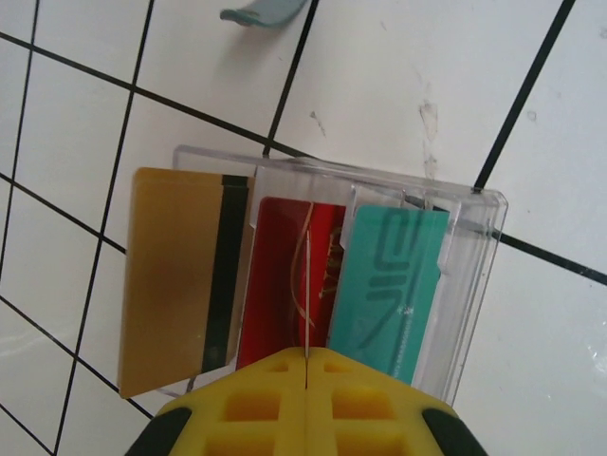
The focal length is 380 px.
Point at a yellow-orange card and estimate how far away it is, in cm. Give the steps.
Location: (174, 275)
Edge pixels: (178, 381), (195, 172)
Apparent span = sqrt((195 - 178)^2 + (381 - 172)^2) = 210 px
Real span: about 8.8 cm
Distance = focal length * real span / apparent span = 380 * 8.8 / 210 = 15.9 cm
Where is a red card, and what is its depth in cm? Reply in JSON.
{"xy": [270, 285], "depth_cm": 13.0}
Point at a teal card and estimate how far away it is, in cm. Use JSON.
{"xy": [394, 286], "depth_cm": 13.8}
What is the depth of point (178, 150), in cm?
21.6
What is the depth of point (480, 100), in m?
0.15
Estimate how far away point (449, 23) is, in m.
0.15
